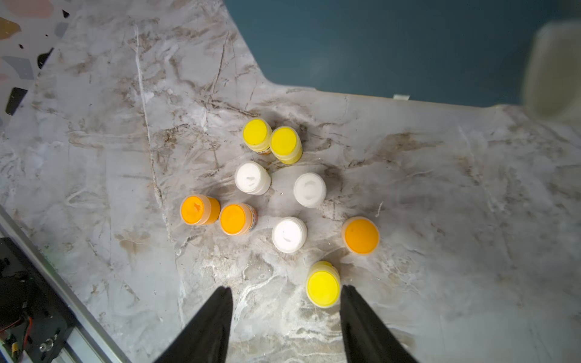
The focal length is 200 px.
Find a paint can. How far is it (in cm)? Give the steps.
Position in the image: (289, 234)
Edge pixels: (277, 249), (302, 221)
Size in pixels = √((302 − 277)² + (249 − 221)²) = 38 px
True size ≈ 3.6 cm
Distance = focal length × true size ÷ size in pixels = 200 × 3.6 ÷ 38 = 18.9 cm
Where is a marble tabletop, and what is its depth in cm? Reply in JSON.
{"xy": [471, 188], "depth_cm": 20.7}
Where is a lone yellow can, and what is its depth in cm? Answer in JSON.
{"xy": [323, 285], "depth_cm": 19.1}
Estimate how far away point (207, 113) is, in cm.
28.8
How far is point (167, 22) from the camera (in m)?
0.331
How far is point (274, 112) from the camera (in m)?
0.266
